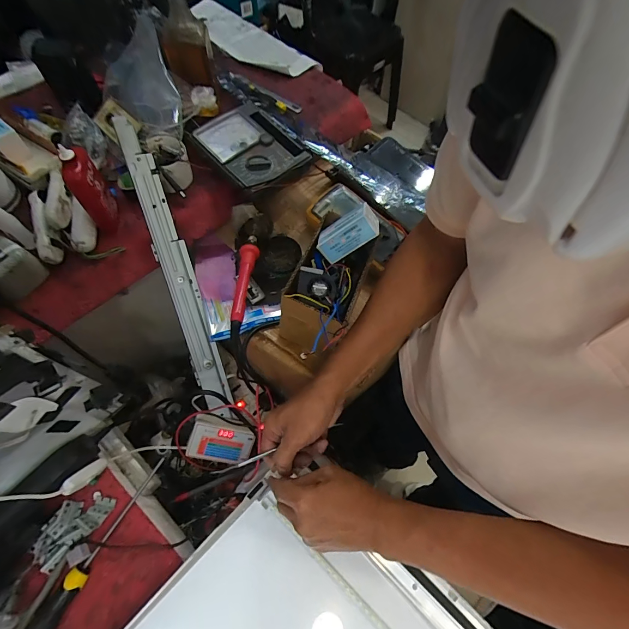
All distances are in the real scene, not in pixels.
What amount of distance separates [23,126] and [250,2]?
1.431 meters

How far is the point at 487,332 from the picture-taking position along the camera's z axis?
0.948 ft

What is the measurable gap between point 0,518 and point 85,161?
414 millimetres

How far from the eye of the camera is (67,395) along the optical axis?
0.368m

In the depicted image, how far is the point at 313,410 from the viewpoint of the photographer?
385mm

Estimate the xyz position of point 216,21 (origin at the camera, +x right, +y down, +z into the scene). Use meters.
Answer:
(-0.203, -0.604, 0.719)

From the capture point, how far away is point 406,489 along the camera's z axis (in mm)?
1128

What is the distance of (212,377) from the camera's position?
0.552 metres

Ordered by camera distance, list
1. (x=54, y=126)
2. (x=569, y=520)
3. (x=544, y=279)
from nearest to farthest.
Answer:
(x=544, y=279) → (x=569, y=520) → (x=54, y=126)

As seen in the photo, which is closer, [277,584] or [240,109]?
[240,109]

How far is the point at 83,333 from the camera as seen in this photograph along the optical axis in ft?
1.722

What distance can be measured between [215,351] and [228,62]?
542mm

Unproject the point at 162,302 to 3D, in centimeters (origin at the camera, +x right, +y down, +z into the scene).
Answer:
(-27.2, -2.2, 62.4)

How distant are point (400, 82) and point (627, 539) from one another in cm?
207.3

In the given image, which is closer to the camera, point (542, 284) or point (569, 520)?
point (542, 284)

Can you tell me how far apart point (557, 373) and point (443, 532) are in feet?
0.559

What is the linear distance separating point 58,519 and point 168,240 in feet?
1.231

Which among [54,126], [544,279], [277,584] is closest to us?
[544,279]

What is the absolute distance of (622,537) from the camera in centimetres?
22.3

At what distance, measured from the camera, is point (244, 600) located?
6.158 feet

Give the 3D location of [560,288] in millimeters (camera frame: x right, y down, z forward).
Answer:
(153, -16, 216)

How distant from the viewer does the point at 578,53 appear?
0.499 feet

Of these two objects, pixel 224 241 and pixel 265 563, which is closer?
pixel 224 241
